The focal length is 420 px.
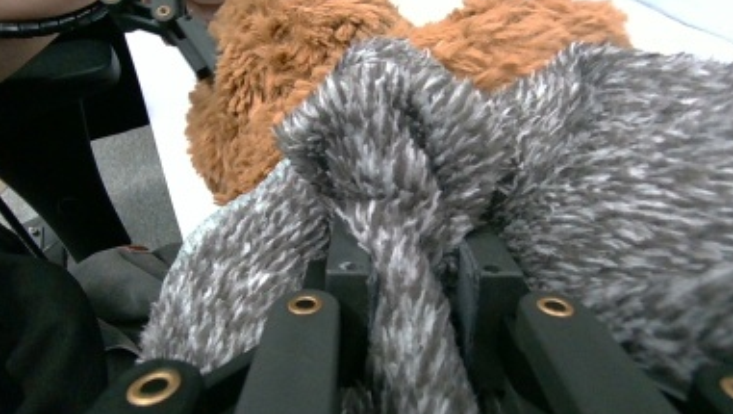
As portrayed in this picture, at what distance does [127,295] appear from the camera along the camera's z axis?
340 mm

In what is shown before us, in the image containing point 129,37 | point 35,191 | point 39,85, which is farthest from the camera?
point 129,37

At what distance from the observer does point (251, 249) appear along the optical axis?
95mm

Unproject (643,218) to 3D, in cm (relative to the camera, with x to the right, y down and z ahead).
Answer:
(5.3, 0.2, 8.1)

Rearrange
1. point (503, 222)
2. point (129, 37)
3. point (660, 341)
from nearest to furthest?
point (660, 341), point (503, 222), point (129, 37)

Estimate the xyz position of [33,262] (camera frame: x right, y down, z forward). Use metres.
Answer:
(-0.242, 0.041, 0.300)

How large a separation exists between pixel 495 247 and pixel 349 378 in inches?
1.44

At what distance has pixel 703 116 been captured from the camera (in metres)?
0.085

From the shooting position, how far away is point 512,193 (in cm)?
9.3

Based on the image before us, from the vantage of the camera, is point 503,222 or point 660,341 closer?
point 660,341

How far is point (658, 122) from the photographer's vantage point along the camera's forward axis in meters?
0.089

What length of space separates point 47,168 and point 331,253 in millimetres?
468

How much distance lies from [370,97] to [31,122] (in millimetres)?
433

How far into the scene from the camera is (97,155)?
153.9cm

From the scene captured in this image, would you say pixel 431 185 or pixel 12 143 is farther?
pixel 12 143

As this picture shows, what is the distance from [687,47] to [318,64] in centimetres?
28.6

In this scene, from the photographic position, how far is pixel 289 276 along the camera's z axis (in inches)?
3.58

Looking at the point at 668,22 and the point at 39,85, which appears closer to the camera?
the point at 668,22

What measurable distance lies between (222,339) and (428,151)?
0.186ft

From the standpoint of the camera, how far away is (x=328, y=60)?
0.555 feet

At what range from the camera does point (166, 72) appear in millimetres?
410

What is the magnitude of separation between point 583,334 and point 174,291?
0.082 m

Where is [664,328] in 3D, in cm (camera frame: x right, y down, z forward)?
(5.2, 2.1, 7.3)
